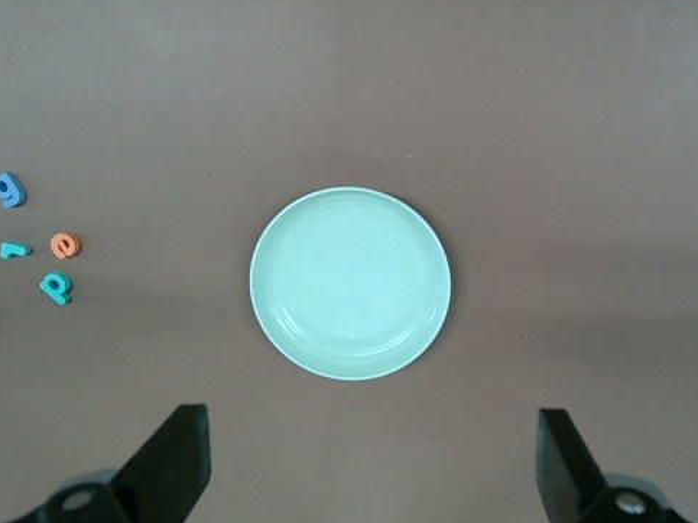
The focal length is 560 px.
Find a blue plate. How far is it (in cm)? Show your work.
Location: (349, 265)
Edge pixels: (250, 283), (450, 283)
Apparent size = 450 - 250 = 200 px
Real size ≈ 20.1 cm
Distance from the camera = focal length * real size / apparent size = 560 * 20.1 / 200 = 56.3 cm
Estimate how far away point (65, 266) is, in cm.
58.2
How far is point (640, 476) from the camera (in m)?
0.608
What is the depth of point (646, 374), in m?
0.587
